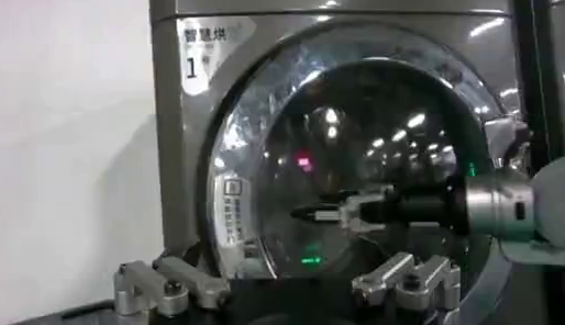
* **more distant: the point at <32, 63> or the point at <446, 6>:** point at <32, 63>
* **the point at <503, 268> or the point at <480, 59> farther away:** point at <480, 59>
* **farther from lens, the point at <251, 187> or the point at <80, 22>:** point at <80, 22>
* **sensor-to-point at <20, 171> distance (centimetres):** 129.1
* **the point at <20, 171> distance from the point at <32, 63> (centimetres):** 41.5
* **the point at <446, 6> → the point at <80, 22> length (centimetres):** 131.8
